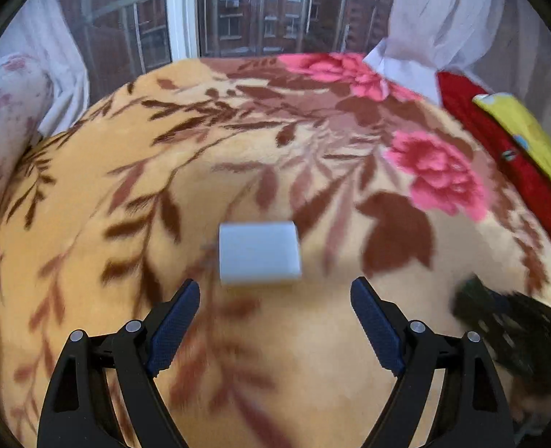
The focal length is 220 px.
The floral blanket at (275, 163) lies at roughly 20.9 cm from the camera.
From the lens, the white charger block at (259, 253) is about 14.0 cm away.
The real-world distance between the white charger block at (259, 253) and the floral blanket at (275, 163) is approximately 10.4 cm.
